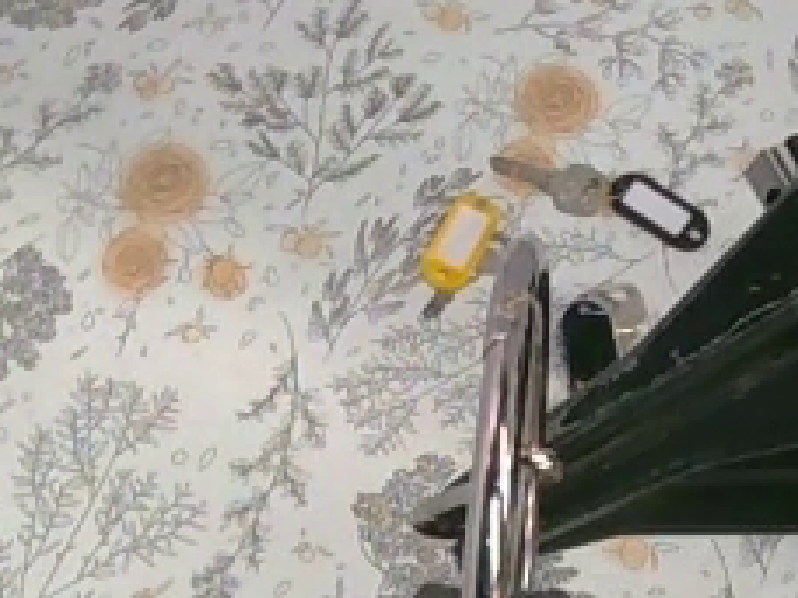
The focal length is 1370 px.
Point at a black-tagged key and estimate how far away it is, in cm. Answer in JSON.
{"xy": [645, 201], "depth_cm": 60.9}
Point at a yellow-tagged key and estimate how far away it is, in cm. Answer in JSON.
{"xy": [456, 250], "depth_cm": 59.0}
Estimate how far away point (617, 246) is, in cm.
60.4
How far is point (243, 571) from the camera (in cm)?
53.6
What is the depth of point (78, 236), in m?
0.586
